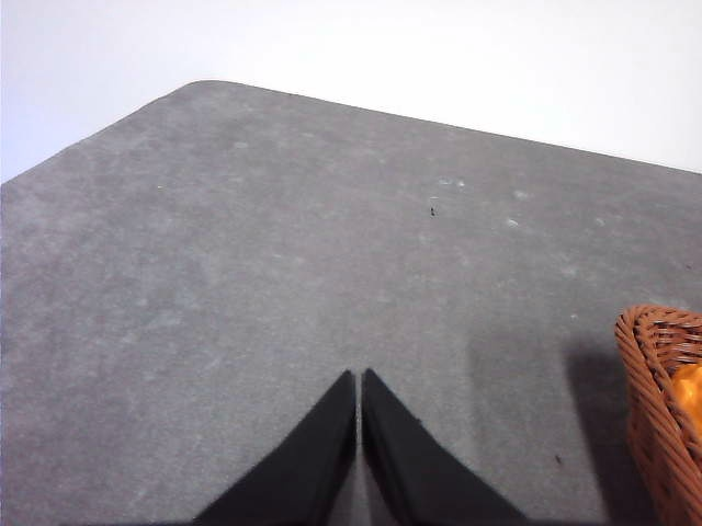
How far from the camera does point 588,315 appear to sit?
1.247 feet

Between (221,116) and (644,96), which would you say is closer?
(221,116)

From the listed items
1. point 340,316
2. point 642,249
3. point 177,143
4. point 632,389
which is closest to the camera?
point 632,389

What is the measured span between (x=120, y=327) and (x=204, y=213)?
14.5cm

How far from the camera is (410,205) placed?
19.22 inches

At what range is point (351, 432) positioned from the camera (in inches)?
4.03

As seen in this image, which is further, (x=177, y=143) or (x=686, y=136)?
(x=686, y=136)

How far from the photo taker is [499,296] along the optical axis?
1.255 ft

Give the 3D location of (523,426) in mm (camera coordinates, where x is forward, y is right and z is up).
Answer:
(279, 88, -92)

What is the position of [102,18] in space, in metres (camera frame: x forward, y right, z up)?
(0.700, -0.367, 0.342)

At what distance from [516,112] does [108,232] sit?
55.9 centimetres

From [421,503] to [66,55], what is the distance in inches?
33.82

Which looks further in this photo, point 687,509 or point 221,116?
point 221,116

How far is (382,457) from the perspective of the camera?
8.7cm

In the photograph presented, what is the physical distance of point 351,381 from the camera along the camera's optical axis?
0.119 meters

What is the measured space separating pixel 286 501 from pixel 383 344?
247mm

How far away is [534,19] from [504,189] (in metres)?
0.252

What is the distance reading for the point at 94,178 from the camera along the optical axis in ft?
1.429

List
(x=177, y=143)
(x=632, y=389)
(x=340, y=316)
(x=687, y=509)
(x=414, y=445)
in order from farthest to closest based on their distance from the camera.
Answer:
(x=177, y=143), (x=340, y=316), (x=632, y=389), (x=687, y=509), (x=414, y=445)

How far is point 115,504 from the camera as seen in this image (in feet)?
0.689

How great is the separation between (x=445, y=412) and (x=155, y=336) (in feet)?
0.568

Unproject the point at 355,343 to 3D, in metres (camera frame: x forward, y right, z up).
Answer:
(0.315, -0.006, -0.051)

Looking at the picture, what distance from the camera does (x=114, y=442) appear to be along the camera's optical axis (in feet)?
0.768
